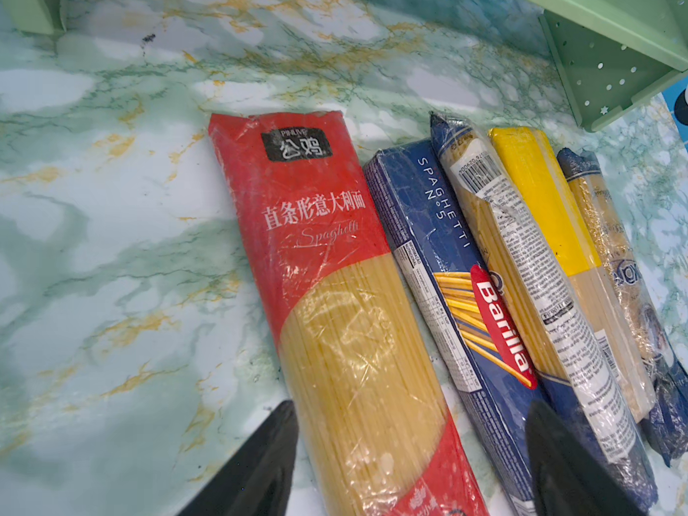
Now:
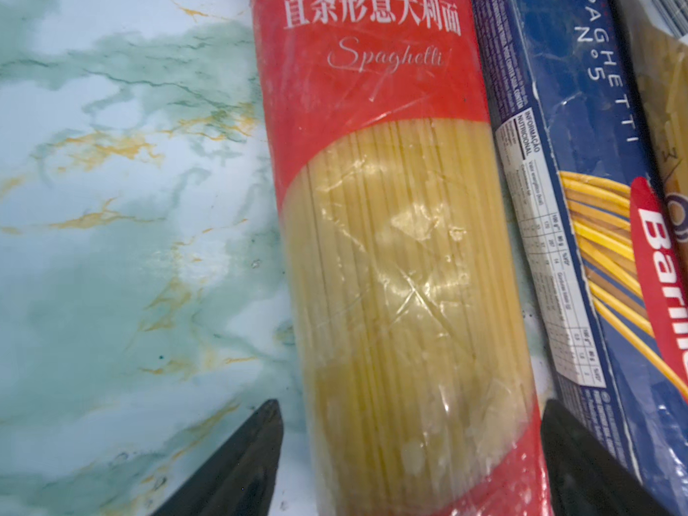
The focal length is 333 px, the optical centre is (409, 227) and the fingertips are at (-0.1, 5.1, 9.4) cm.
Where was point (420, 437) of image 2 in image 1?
[388, 450]
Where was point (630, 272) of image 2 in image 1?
[479, 319]
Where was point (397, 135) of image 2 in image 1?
[342, 277]
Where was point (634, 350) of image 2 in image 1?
[490, 362]
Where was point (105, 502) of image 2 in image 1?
out of view
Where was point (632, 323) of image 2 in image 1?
[486, 347]
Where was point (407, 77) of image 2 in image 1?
[342, 242]
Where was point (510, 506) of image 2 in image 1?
[446, 477]
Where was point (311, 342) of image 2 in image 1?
[313, 416]
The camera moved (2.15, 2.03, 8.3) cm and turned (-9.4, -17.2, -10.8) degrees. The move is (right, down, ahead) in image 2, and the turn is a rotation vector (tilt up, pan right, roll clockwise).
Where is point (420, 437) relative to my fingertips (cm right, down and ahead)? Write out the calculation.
Match in image 1: (388, 450)
Lens distortion: small, but non-square pixels can throw off triangulation
Depth ≈ 9.9 cm
Right of the camera ≈ 0.3 cm
Down from the camera ≈ 5.9 cm
Offset = (right, down, depth) − fingertips = (0.3, 5.9, 9.9) − (-0.1, 5.1, 9.4) = (0.4, 0.8, 0.5) cm
Would closing now pinch that exact spot? yes
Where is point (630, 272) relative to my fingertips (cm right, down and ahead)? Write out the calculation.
Match in image 1: (479, 319)
Lens distortion: small
Corrected for the turn = (479, 319) rotated by (9.4, 17.2, 10.8) degrees = (573, 291)
Shift in x = 573 − 630 = -57 px
Pixels from centre = 573 − 409 = 164 px
Depth = (focal length × move right − pixels from centre × move ahead) / shift = (333 × 2.15 − 164 × 8.3) / (-57) = (715.95 − 1361.2) / (-57) = -645.25 / (-57) = 11.3 cm
Right of the camera = (x − centre x) × depth / focal length = (630 − 409) × 11.3 / 333 = 7.5 cm
Down from the camera = (y − centre y) × depth / focal length = (272 − 227) × 11.3 / 333 = 1.5 cm
Offset = (right, down, depth) − fingertips = (7.5, 1.5, 11.3) − (-0.1, 5.1, 9.4) = (7.6, -3.6, 1.9) cm
Would closing now pinch that exact spot? no
